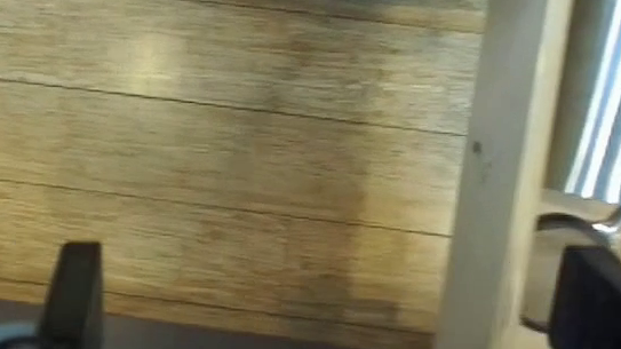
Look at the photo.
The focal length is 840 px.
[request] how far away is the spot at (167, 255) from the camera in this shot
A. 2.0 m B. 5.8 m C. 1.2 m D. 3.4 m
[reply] C. 1.2 m
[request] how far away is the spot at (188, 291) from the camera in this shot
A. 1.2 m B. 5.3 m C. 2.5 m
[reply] A. 1.2 m
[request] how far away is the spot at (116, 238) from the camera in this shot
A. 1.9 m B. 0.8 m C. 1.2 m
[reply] C. 1.2 m
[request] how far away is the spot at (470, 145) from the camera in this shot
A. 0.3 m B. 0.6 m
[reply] B. 0.6 m
